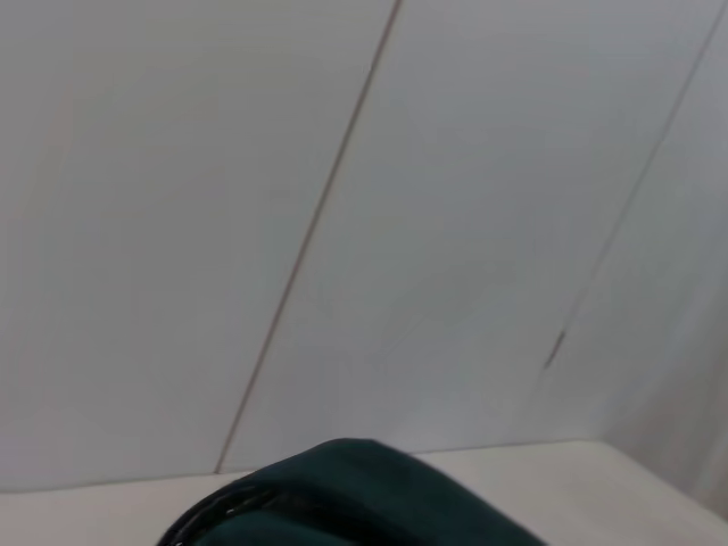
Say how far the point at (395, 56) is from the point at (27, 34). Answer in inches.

Straight line: 9 in.

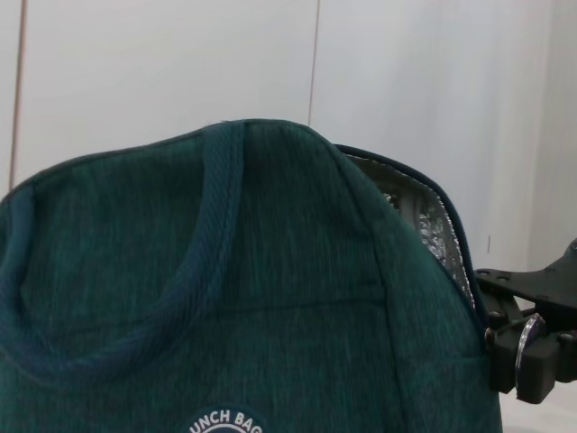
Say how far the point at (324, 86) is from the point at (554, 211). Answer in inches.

Straight line: 42 in.

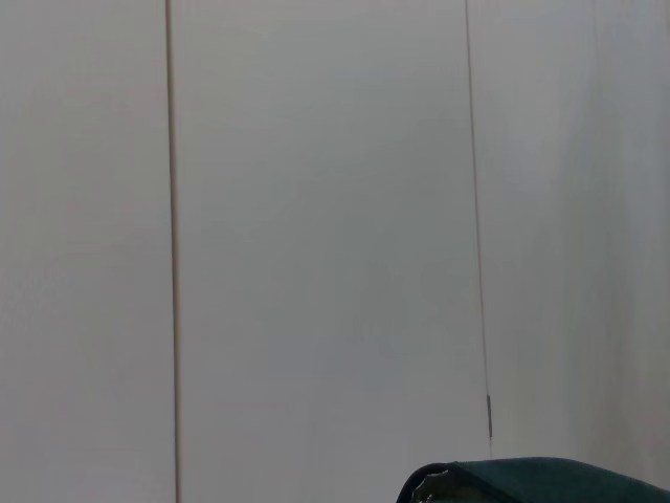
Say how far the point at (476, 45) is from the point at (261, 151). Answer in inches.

Straight line: 14 in.

